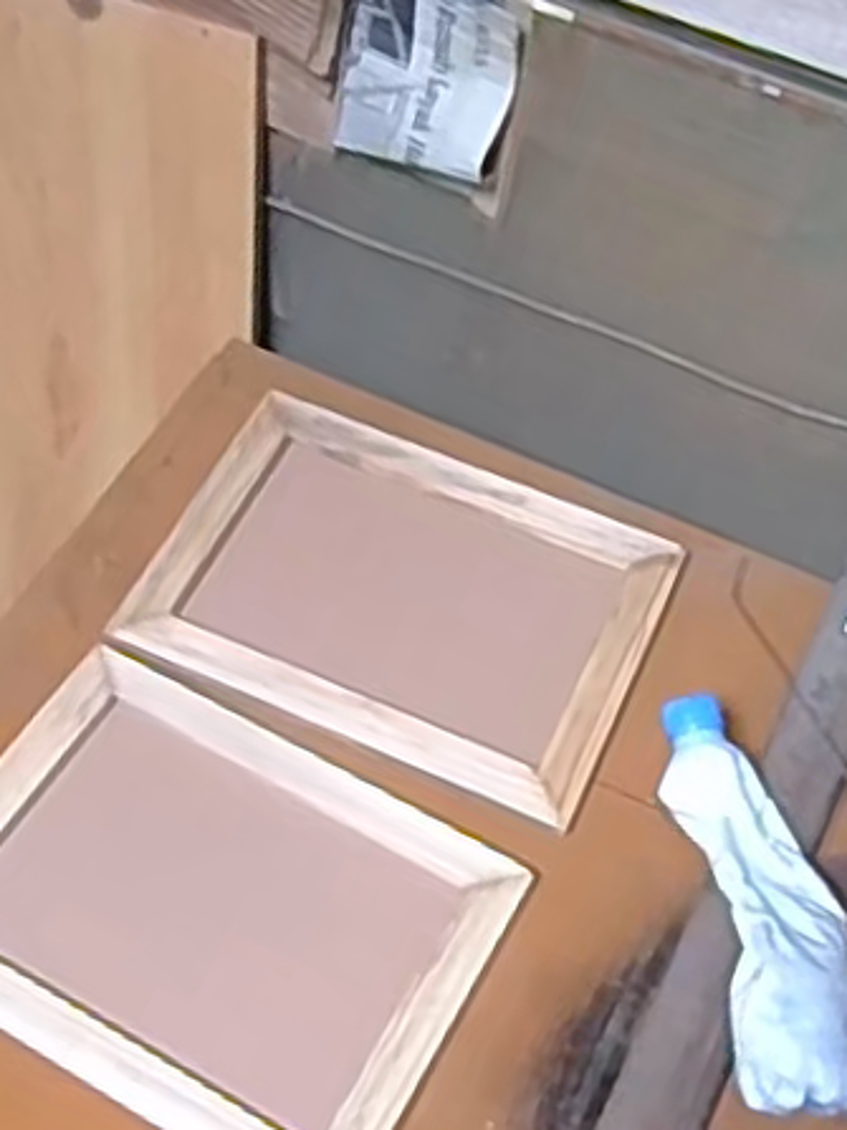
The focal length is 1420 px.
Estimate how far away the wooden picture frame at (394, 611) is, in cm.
87.1
